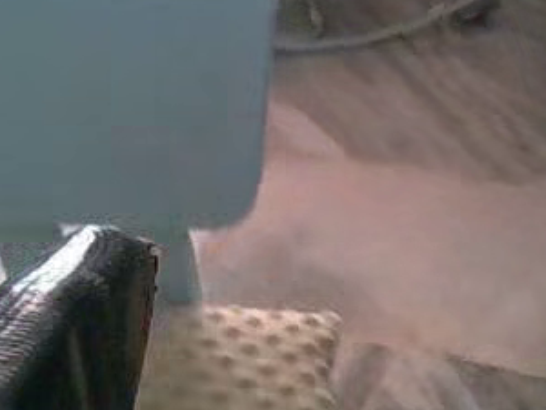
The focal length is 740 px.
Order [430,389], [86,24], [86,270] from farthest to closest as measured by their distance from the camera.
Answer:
[430,389]
[86,24]
[86,270]

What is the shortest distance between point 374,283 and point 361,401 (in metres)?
0.175

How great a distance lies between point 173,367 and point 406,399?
18.99 inches

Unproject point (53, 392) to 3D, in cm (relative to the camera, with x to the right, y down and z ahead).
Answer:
(-2.0, 1.8, 7.3)

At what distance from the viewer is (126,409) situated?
3.76 inches

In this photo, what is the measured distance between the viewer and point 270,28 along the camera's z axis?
42.1cm

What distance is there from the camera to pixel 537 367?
0.919m

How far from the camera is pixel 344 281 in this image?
3.380 feet

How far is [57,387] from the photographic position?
7.3 cm

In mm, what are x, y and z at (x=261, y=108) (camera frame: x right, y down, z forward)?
(-6, -58, 453)

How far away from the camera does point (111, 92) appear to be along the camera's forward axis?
45.8 cm

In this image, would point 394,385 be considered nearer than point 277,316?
No

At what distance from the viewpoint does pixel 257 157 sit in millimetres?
478

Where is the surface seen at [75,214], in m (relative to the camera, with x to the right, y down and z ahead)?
(-0.132, 0.006, 0.523)

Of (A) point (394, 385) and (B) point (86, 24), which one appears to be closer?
(B) point (86, 24)

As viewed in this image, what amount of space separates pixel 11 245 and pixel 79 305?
50.2 centimetres

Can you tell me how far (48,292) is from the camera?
0.255ft

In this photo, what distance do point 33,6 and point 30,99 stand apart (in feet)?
0.200

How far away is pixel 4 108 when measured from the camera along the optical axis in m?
0.473

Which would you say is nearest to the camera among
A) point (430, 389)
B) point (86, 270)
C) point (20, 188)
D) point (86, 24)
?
point (86, 270)

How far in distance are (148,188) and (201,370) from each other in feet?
0.415

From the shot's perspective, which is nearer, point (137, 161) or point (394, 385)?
point (137, 161)

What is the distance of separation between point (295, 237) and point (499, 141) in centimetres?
37.4
